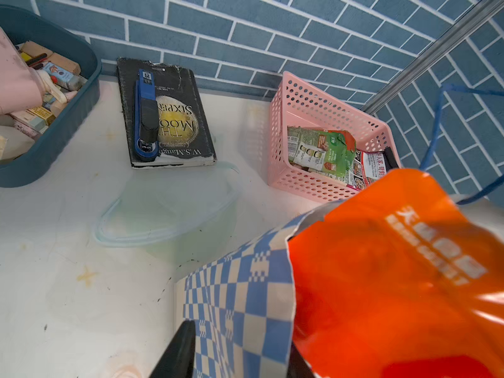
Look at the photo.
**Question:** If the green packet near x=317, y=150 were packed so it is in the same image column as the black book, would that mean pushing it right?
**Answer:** No.

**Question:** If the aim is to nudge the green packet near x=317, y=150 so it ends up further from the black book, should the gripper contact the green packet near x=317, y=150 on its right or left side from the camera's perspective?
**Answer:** Left.

